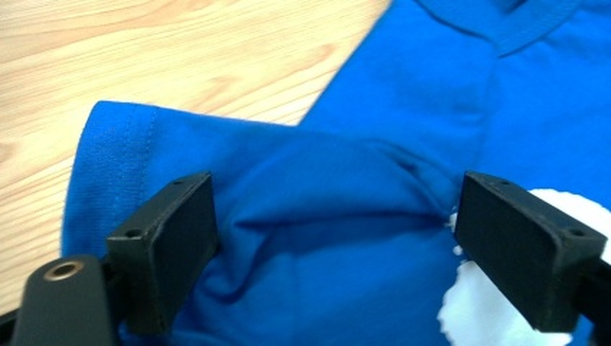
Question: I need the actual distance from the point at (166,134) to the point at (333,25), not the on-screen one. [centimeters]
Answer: 9.6 centimeters

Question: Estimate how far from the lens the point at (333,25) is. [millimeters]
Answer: 150 millimeters

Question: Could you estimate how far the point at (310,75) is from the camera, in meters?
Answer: 0.135 meters

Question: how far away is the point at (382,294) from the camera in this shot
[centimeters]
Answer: 8.4 centimeters

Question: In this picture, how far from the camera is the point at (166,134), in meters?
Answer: 0.104 meters

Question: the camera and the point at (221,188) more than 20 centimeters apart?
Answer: no

